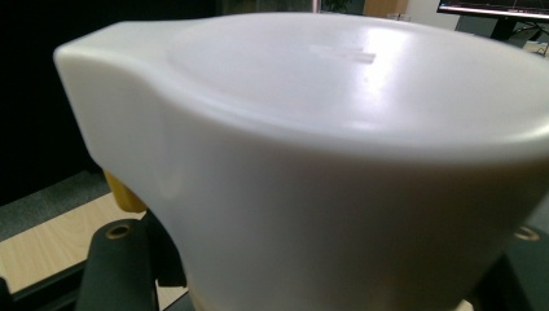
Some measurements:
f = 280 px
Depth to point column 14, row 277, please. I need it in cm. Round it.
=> Roughly 39 centimeters from the viewpoint.
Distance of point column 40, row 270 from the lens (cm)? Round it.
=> Its depth is about 40 centimeters.
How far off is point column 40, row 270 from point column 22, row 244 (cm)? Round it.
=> Estimated: 7 centimeters.
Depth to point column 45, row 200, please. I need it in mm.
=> I'd estimate 1244 millimeters.
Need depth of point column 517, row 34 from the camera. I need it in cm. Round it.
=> The depth is 169 centimeters.
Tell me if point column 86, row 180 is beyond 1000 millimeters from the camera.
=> yes
